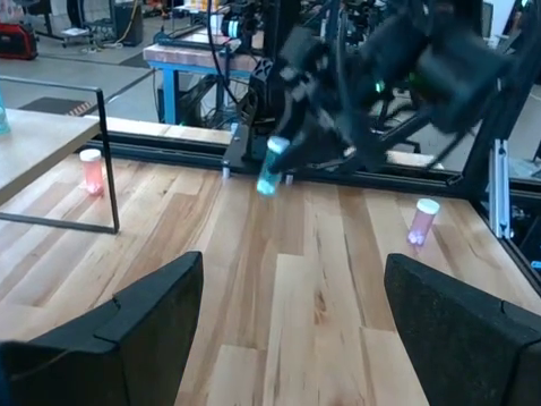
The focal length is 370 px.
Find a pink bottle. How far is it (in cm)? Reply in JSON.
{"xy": [428, 205], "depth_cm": 47.5}
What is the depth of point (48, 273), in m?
0.394
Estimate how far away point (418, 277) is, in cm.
8.9
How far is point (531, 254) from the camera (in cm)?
64.9
